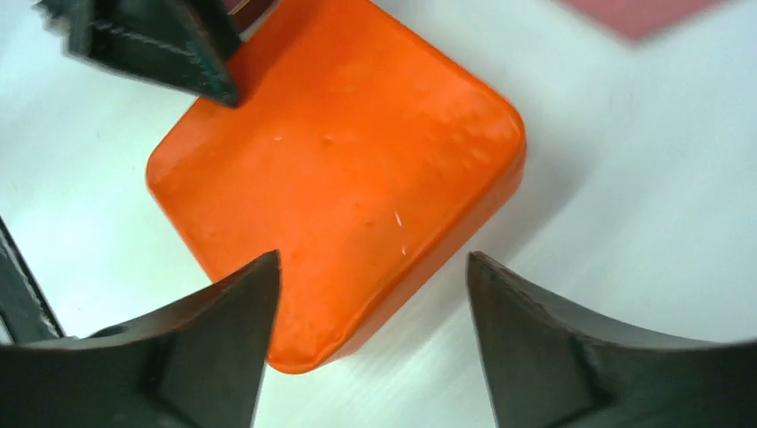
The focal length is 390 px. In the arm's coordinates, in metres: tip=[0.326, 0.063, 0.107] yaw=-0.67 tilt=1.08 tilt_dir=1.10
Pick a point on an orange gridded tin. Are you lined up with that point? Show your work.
Orange gridded tin: at (355, 169)
Spot straight below the gripper: (401, 262)
Gap right in the image ~ -0.025 m
Gap up in the image ~ 0.049 m
Image right, in the arm's axes = (cos(yaw), sin(yaw)) = (cos(-0.67), sin(-0.67)) = (0.784, -0.621)
Image up, in the arm's axes = (-sin(yaw), cos(yaw)) = (0.621, 0.784)
Move = gap right * image right + gap up * image up = -0.025 * (0.784, -0.621) + 0.049 * (0.621, 0.784) = (0.011, 0.054) m
Goal = tip + move = (0.326, 0.063) + (0.011, 0.054) = (0.337, 0.117) m
Length of the move = sqrt(0.011**2 + 0.054**2) = 0.055 m
Lined up (within 0.02 m)? 0.055 >= 0.02, so no
